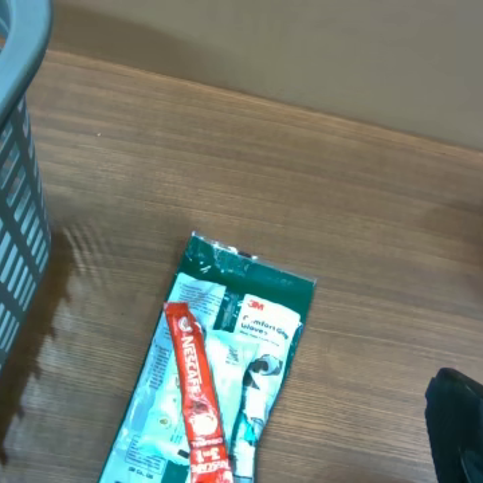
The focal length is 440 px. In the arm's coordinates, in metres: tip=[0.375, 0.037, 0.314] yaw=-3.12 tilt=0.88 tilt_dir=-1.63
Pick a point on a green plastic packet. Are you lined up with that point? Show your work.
Green plastic packet: pixel (247, 299)
Going straight down, the gripper lands at: (163, 425)
Gap right in the picture ≈ 0.080 m
Gap up in the picture ≈ 0.116 m
Picture right, in the arm's axes = (cos(yaw), sin(yaw)) = (cos(-3.12), sin(-3.12)) = (-1.000, -0.022)
Picture up, in the arm's axes = (-sin(yaw), cos(yaw)) = (0.022, -1.000)
Move = gap right · picture right + gap up · picture up = 0.080 · (-1.000, -0.022) + 0.116 · (0.022, -1.000) = (-0.077, -0.118) m
Goal = tip + move = (0.375, 0.037) + (-0.077, -0.118) = (0.298, -0.081) m
Distance to move = √((-0.077)² + (-0.118)²) = 0.141 m
Lined up (within 0.02 m)? 0.141 ≥ 0.02, so no
